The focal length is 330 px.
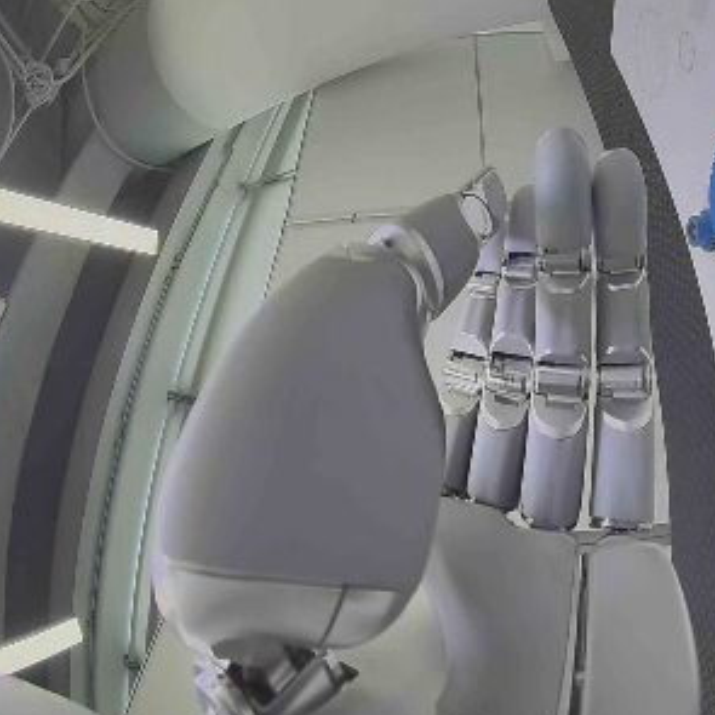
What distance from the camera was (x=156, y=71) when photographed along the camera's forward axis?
111.9 cm

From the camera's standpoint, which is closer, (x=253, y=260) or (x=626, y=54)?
(x=626, y=54)

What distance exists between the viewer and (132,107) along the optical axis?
127.6cm

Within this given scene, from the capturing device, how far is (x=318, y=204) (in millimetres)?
1486

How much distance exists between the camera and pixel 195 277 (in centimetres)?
186.4

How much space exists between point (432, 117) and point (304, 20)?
64.9cm

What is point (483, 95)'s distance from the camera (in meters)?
1.165

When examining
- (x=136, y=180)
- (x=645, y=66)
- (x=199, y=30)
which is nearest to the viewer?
(x=645, y=66)

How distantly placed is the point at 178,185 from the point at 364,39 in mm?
1263

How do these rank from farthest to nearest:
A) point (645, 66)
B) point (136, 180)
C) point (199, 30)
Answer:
point (136, 180), point (199, 30), point (645, 66)

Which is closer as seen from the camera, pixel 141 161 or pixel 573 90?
pixel 573 90

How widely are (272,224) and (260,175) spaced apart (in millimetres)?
434

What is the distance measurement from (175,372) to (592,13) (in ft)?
6.951

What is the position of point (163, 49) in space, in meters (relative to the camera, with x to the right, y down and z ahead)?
(-0.867, -0.989, 1.030)

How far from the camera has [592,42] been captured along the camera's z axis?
254mm

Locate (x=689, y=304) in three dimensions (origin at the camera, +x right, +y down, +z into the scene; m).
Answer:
(0.255, -0.025, 0.171)

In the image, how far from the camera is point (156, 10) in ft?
2.933

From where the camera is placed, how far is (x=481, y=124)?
3.768 feet

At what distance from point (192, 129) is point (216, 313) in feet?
2.756

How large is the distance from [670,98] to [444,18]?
3.339 ft

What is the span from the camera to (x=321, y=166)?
1.535 metres

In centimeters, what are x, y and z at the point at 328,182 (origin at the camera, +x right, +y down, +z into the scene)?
(-15.1, -65.9, 148.5)

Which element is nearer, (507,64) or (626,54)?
(626,54)
